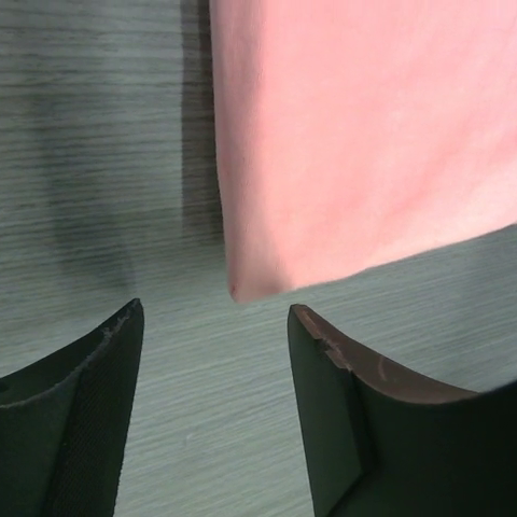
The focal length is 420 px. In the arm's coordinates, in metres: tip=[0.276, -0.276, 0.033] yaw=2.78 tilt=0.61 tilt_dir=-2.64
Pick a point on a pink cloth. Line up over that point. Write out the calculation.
Pink cloth: pixel (389, 131)
Where the gripper would land: (196, 287)
Error right in the image ≈ 0.063 m
Error up in the image ≈ 0.059 m
Image right, in the arm's axes = (cos(yaw), sin(yaw)) = (cos(2.78), sin(2.78)) = (-0.935, 0.354)
Image up, in the arm's axes = (-sin(yaw), cos(yaw)) = (-0.354, -0.935)
Move = error right * image right + error up * image up = 0.063 * (-0.935, 0.354) + 0.059 * (-0.354, -0.935) = (-0.080, -0.033) m
New position = tip + move = (0.276, -0.276) + (-0.080, -0.033) = (0.196, -0.309) m
Distance to move = sqrt((-0.080)^2 + (-0.033)^2) = 0.087 m
Lined up to begin with (within 0.02 m)? 0.087 >= 0.02, so no
